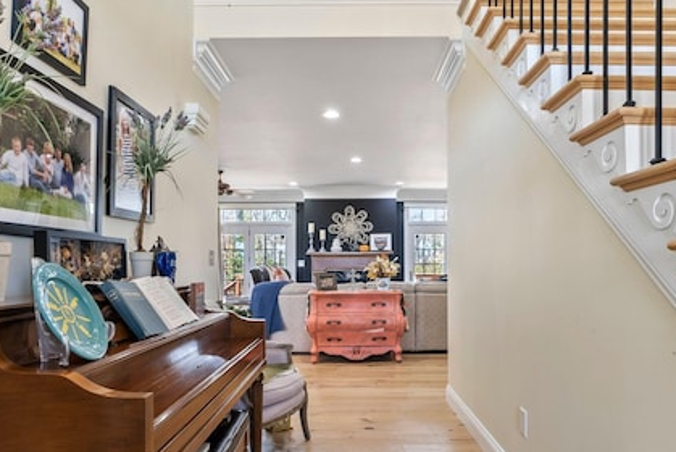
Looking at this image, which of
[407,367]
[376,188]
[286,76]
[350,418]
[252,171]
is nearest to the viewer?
[350,418]

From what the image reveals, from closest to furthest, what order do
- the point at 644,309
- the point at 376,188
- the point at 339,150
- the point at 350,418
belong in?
the point at 644,309
the point at 350,418
the point at 339,150
the point at 376,188

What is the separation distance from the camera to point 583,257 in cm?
153

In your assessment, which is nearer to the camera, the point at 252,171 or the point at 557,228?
the point at 557,228

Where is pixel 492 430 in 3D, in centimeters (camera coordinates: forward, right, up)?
(246, 81, -106)

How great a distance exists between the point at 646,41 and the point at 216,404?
86.0 inches

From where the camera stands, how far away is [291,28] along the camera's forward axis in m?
3.18

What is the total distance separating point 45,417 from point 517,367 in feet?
5.92

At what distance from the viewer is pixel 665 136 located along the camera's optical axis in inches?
49.8

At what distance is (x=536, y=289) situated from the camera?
1.92m

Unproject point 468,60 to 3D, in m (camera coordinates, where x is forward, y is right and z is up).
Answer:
(2.97, 0.78, 0.98)

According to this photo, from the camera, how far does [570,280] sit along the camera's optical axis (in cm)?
162

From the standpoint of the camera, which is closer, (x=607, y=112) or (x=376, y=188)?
(x=607, y=112)

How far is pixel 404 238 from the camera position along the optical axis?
10001 millimetres

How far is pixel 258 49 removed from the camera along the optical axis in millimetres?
3332

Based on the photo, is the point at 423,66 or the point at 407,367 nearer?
the point at 423,66

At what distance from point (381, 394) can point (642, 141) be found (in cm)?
303

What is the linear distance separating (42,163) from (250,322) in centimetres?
109

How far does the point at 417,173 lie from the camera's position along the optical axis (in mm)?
8103

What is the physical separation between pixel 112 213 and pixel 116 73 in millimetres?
603

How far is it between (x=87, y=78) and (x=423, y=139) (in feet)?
14.4

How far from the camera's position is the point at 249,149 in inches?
249

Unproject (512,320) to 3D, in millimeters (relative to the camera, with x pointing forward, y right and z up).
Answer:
(2182, 794, -431)
